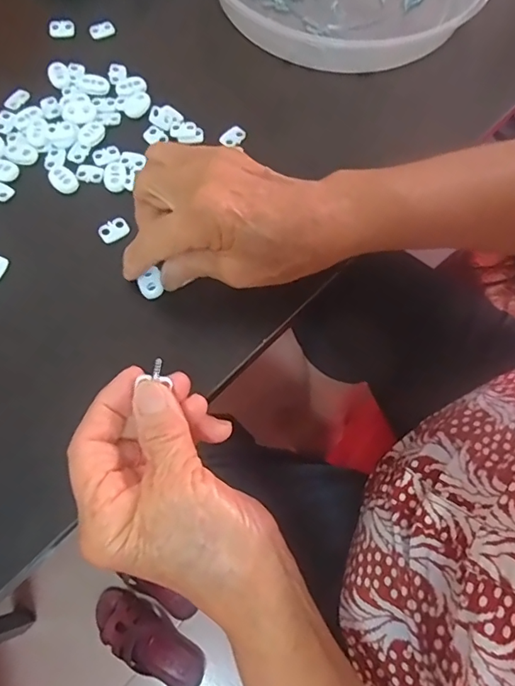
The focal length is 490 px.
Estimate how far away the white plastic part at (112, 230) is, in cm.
32.5
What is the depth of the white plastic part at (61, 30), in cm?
39.8
